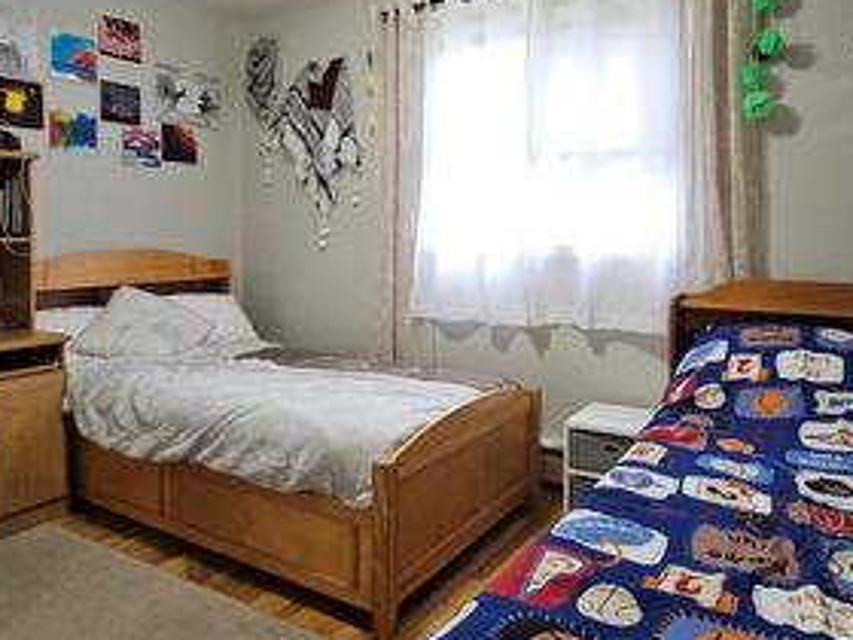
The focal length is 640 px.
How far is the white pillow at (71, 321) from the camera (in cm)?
298.8
